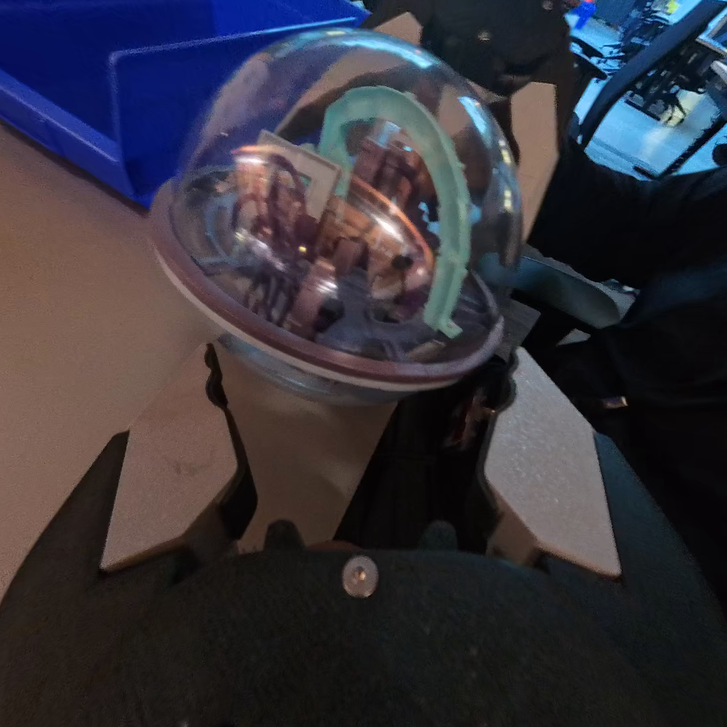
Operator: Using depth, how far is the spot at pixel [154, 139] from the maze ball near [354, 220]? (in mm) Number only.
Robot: 200
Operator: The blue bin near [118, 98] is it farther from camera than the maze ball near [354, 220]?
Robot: yes
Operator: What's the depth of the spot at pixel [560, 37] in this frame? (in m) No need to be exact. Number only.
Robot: 0.16
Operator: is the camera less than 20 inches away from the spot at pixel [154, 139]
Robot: yes
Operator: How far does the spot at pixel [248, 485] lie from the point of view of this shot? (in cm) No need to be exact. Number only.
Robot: 7
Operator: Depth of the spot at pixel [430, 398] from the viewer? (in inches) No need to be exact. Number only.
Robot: 15
